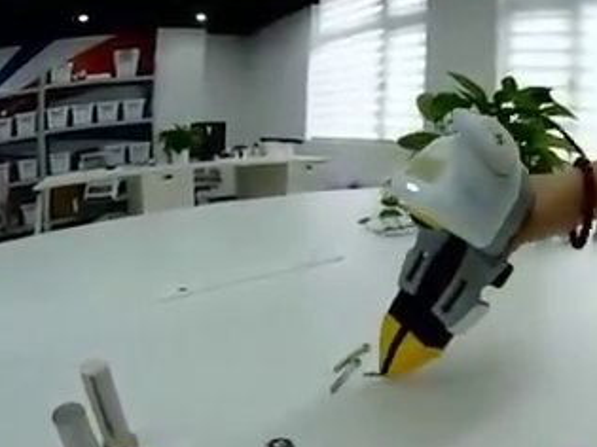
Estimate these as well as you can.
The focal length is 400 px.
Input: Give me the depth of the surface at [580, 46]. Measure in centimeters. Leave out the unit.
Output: 189.0
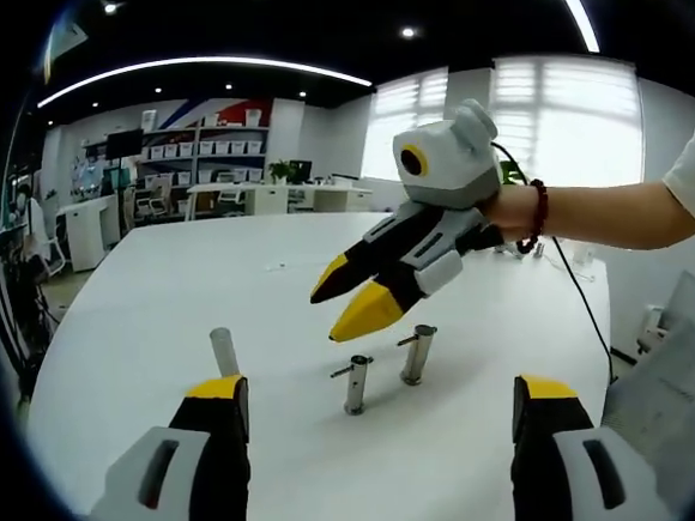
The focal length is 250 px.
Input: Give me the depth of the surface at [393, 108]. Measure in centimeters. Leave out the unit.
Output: 357.1
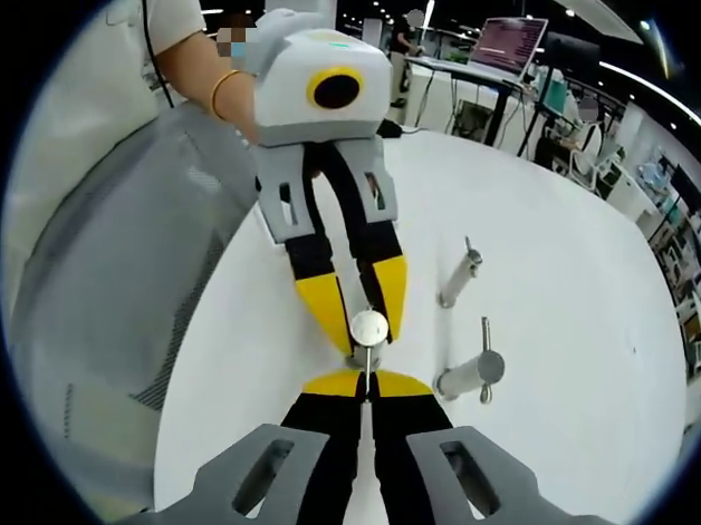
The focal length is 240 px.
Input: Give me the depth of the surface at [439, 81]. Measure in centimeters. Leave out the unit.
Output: 133.5
